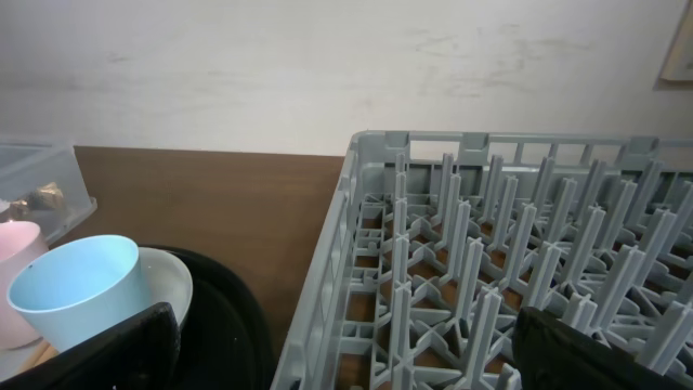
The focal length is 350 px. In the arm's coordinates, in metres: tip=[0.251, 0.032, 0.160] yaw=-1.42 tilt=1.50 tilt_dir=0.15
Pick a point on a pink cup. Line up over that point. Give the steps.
Pink cup: at (23, 243)
Going straight down, the gripper lands: below the image
Error right in the image ≈ -0.267 m
Error up in the image ≈ 0.162 m
Image right, in the arm's axes = (cos(yaw), sin(yaw)) = (cos(-1.42), sin(-1.42)) = (0.150, -0.989)
Image up, in the arm's axes = (-sin(yaw), cos(yaw)) = (0.989, 0.150)
Move = error right × image right + error up × image up = -0.267 × (0.150, -0.989) + 0.162 × (0.989, 0.150) = (0.120, 0.288) m
New position = tip + move = (0.251, 0.032) + (0.120, 0.288) = (0.371, 0.320) m
Distance to move = √(0.120² + 0.288²) = 0.312 m
Lined up already (within 0.02 m)? 0.312 ≥ 0.02, so no
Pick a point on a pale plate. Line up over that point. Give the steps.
Pale plate: at (167, 274)
Going straight down, the gripper lands: below the image
Error right in the image ≈ -0.186 m
Error up in the image ≈ 0.205 m
Image right, in the arm's axes = (cos(yaw), sin(yaw)) = (cos(-1.42), sin(-1.42)) = (0.150, -0.989)
Image up, in the arm's axes = (-sin(yaw), cos(yaw)) = (0.989, 0.150)
Move = error right × image right + error up × image up = -0.186 × (0.150, -0.989) + 0.205 × (0.989, 0.150) = (0.175, 0.215) m
New position = tip + move = (0.251, 0.032) + (0.175, 0.215) = (0.426, 0.247) m
Distance to move = √(0.175² + 0.215²) = 0.277 m
Lined up already (within 0.02 m)? 0.277 ≥ 0.02, so no
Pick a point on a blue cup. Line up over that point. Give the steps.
Blue cup: at (73, 309)
Going straight down, the gripper lands: below the image
Error right in the image ≈ -0.166 m
Error up in the image ≈ 0.082 m
Image right, in the arm's axes = (cos(yaw), sin(yaw)) = (cos(-1.42), sin(-1.42)) = (0.150, -0.989)
Image up, in the arm's axes = (-sin(yaw), cos(yaw)) = (0.989, 0.150)
Move = error right × image right + error up × image up = -0.166 × (0.150, -0.989) + 0.082 × (0.989, 0.150) = (0.056, 0.176) m
New position = tip + move = (0.251, 0.032) + (0.056, 0.176) = (0.307, 0.208) m
Distance to move = √(0.056² + 0.176²) = 0.185 m
Lined up already (within 0.02 m)? 0.185 ≥ 0.02, so no
